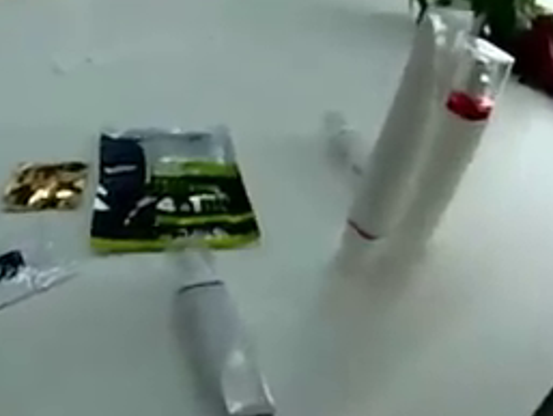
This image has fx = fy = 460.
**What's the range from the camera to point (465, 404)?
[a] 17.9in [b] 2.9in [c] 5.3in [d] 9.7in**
d

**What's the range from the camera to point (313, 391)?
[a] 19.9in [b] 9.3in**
b

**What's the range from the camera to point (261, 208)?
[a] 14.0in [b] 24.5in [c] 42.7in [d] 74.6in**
a

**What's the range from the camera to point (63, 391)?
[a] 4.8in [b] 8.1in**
b

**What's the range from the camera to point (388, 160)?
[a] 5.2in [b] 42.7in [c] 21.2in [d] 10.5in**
d

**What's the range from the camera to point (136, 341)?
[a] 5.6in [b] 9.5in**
b

